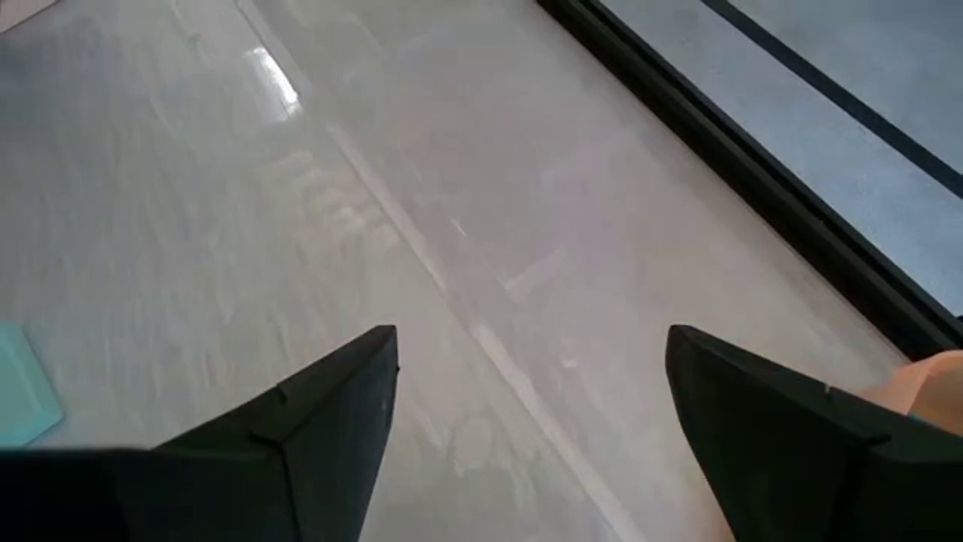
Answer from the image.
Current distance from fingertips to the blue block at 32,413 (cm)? 25.9
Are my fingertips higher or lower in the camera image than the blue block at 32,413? higher
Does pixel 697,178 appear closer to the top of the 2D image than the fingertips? yes
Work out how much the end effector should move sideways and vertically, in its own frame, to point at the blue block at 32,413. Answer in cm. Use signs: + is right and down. -22.4, 8.9
